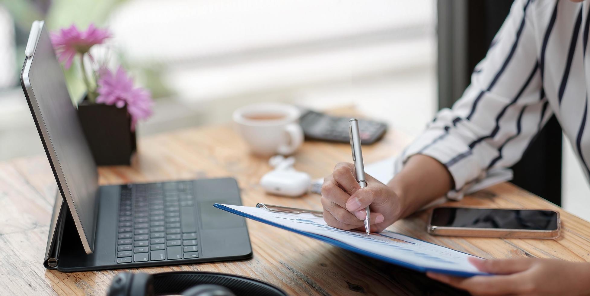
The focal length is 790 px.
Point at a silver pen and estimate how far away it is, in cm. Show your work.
Pixel: (358, 163)
Edges: (353, 118), (368, 234)
Apparent span = sqrt((368 - 353)^2 + (234 - 118)^2) = 117 px
Real span ≈ 12.8 cm
Distance from the camera = focal length * real span / apparent span = 790 * 12.8 / 117 = 86.4 cm
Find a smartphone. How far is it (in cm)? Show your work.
Pixel: (495, 222)
Edges: (430, 221), (560, 224)
Apparent span = sqrt((560 - 430)^2 + (224 - 221)^2) = 130 px
Real span ≈ 14.7 cm
Distance from the camera = focal length * real span / apparent span = 790 * 14.7 / 130 = 89.3 cm
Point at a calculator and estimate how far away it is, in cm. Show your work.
Pixel: (339, 127)
Edges: (299, 123), (384, 133)
Apparent span = sqrt((384 - 299)^2 + (133 - 123)^2) = 86 px
Real span ≈ 13.2 cm
Distance from the camera = focal length * real span / apparent span = 790 * 13.2 / 86 = 121.3 cm
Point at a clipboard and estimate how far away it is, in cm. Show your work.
Pixel: (361, 241)
Edges: (215, 203), (484, 274)
Apparent span = sqrt((484 - 215)^2 + (274 - 203)^2) = 278 px
Real span ≈ 26.6 cm
Distance from the camera = focal length * real span / apparent span = 790 * 26.6 / 278 = 75.6 cm
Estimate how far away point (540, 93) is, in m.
1.055
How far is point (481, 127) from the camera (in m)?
1.039
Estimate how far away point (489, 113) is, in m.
1.041
